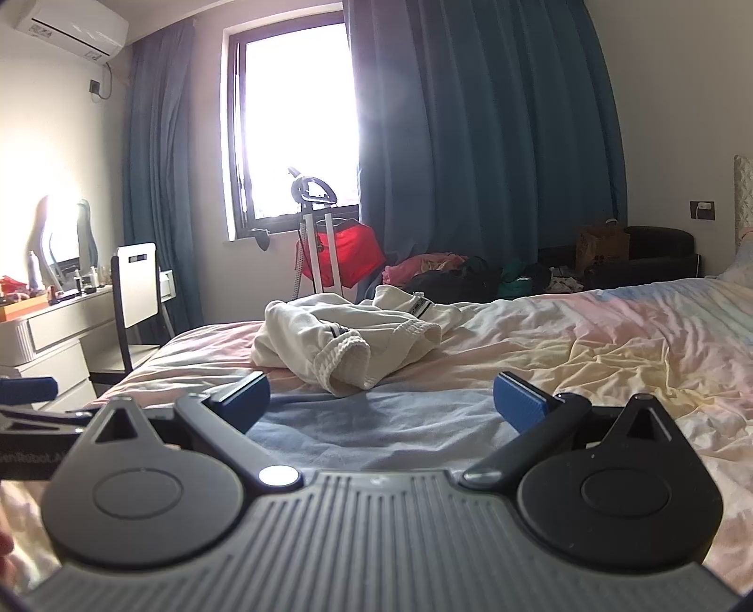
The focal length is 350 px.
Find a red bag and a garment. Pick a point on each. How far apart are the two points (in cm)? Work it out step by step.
Red bag: pixel (359, 253), depth ≈ 155.4 cm
Garment: pixel (338, 345), depth ≈ 49.1 cm
Offset across the image ≈ 25.3 cm
Depth offset = 155.4 − 49.1 = 106.3 cm
Distance = √(offset across the image² + depth offset²) = √(25.3² + 106.3²) = 109.3 cm
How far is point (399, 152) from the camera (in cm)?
169.5
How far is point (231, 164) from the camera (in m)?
1.898
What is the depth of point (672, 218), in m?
1.300
